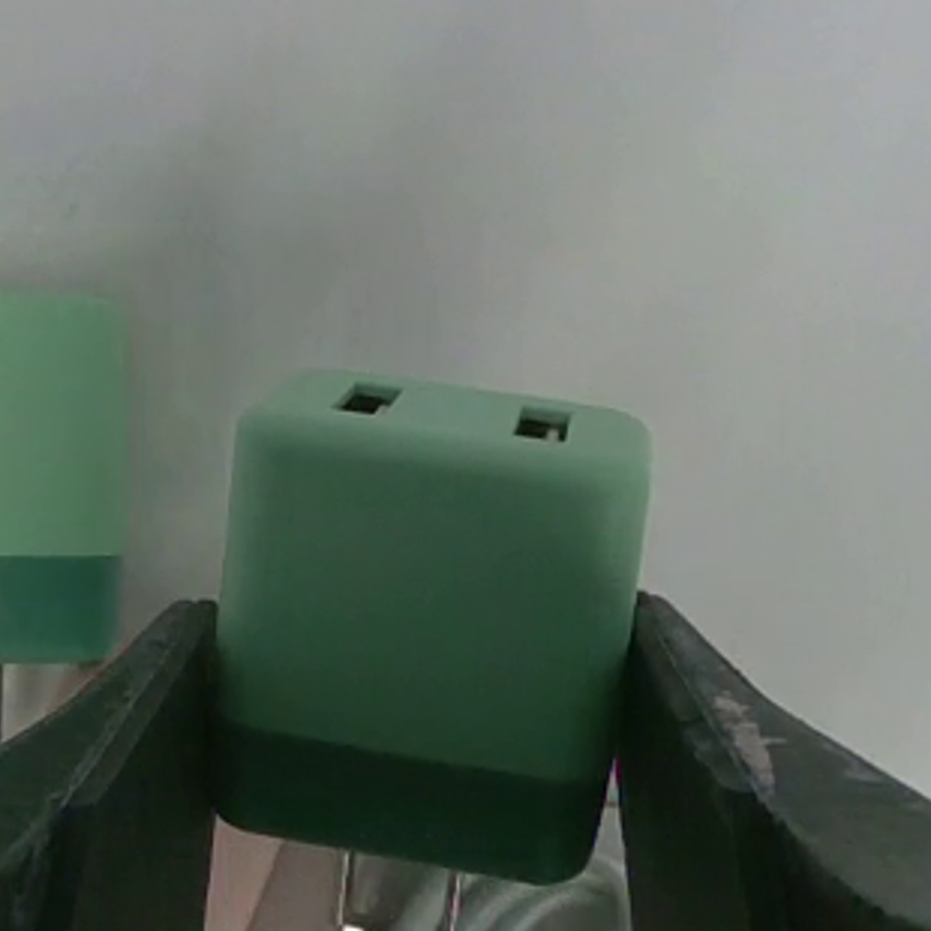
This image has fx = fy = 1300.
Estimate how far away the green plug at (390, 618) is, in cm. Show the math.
Real span ~ 3.9 cm
Opposite edges: (223, 594), (627, 653)
Span in the image = sqrt((627 - 223)**2 + (653 - 594)**2) = 408 px
Distance from the camera = focal length * real span / span in the image = 1300 * 3.9 / 408 = 12.4 cm
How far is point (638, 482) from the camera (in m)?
0.121
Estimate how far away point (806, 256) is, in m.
0.217
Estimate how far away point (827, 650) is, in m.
0.225
